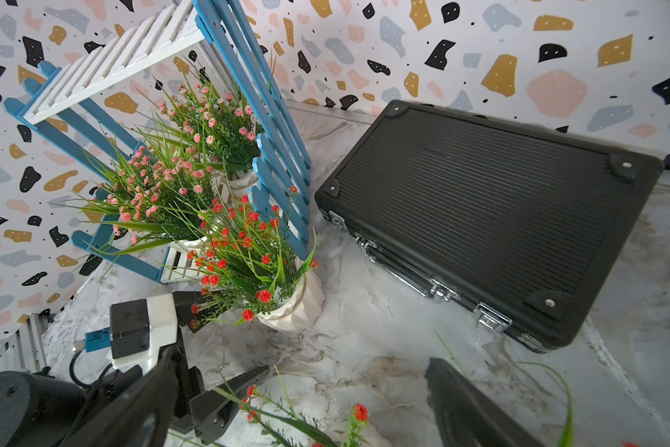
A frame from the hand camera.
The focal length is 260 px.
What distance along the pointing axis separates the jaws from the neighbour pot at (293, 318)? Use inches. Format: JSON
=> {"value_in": 7}
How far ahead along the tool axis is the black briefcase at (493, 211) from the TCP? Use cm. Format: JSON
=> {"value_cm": 19}
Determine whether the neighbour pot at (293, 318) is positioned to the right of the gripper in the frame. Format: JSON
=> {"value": false}
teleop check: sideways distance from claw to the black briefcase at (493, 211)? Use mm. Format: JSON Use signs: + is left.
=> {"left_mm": -200}
